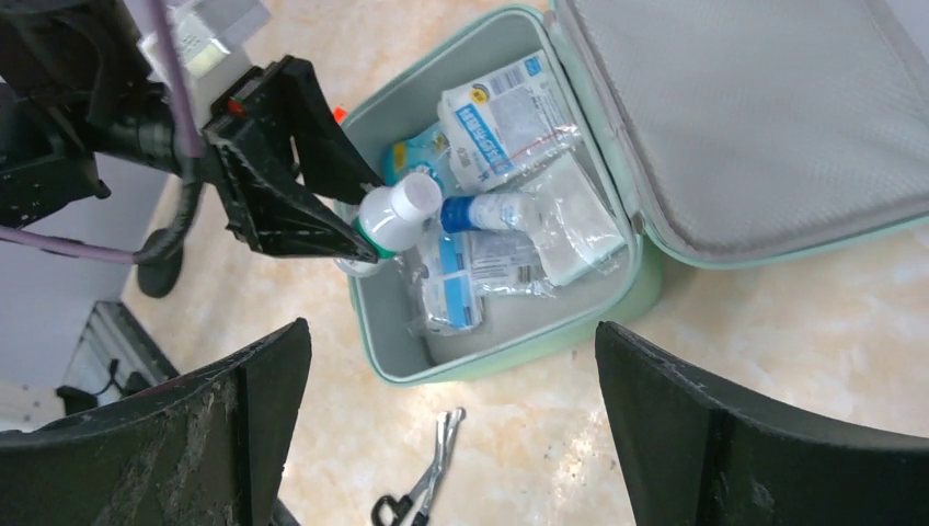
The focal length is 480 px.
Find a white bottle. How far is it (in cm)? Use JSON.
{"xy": [398, 207], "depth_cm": 30.4}
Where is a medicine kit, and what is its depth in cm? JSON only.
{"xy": [743, 139], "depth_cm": 27.7}
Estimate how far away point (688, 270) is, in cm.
34.3
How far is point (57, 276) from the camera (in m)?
0.770
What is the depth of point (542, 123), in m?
0.395
